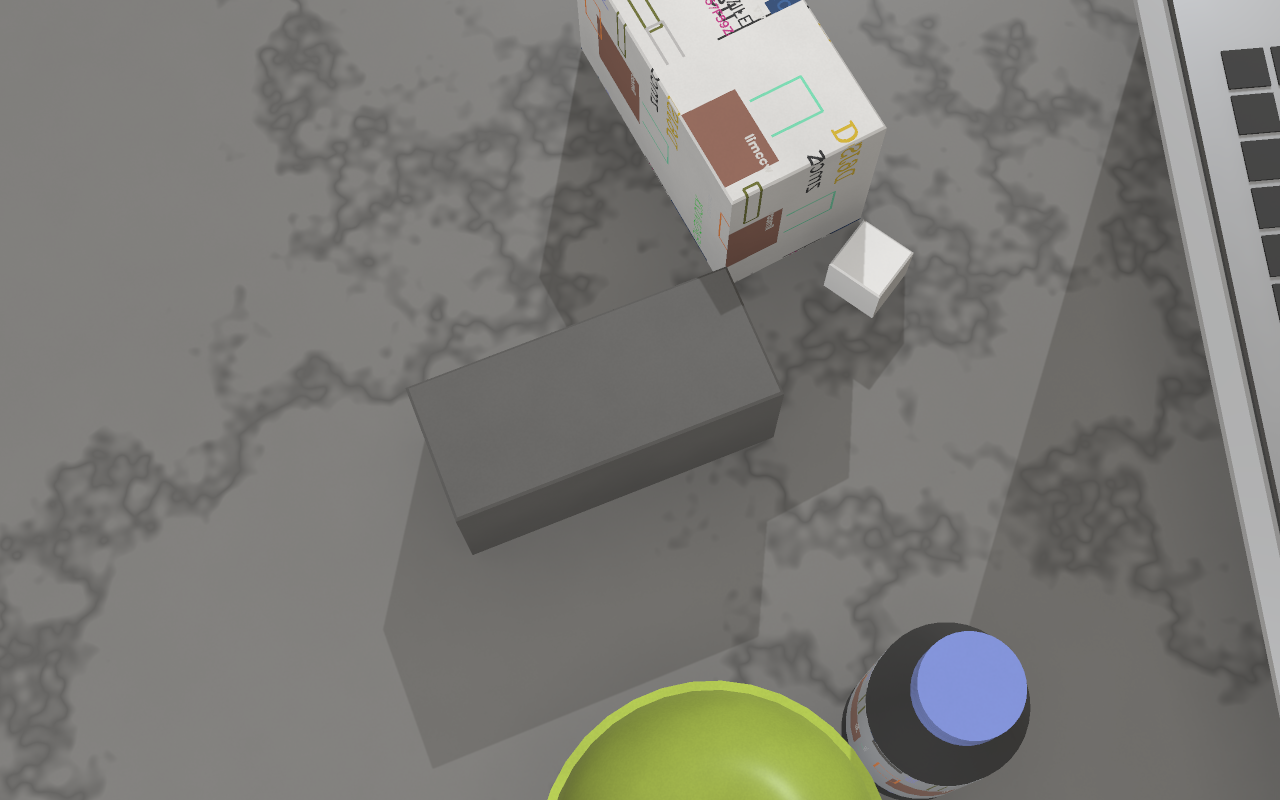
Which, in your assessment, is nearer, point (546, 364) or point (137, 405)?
point (546, 364)

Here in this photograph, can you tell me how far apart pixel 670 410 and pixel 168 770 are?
0.21 meters

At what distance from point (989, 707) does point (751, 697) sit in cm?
10.4

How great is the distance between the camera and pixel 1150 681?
56.2 cm

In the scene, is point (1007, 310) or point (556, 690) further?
point (1007, 310)

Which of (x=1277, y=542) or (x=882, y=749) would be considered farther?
(x=882, y=749)

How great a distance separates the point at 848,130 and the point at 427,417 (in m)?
0.17

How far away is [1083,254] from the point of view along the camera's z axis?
2.000ft

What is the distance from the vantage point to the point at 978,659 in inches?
17.75

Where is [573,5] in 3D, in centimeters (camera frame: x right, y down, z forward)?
(-2.6, -15.5, 64.3)

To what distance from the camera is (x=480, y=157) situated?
24.55 inches

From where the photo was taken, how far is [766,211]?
1.825 feet

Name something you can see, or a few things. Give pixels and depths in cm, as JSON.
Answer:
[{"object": "bottle", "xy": [938, 711], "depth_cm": 44.7}]

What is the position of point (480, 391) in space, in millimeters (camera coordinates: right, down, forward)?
(-53, -3, 540)

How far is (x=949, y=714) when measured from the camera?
44.6 centimetres

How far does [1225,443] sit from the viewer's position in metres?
0.39

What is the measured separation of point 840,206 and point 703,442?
10.3 cm

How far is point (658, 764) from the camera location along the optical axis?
1.796 ft
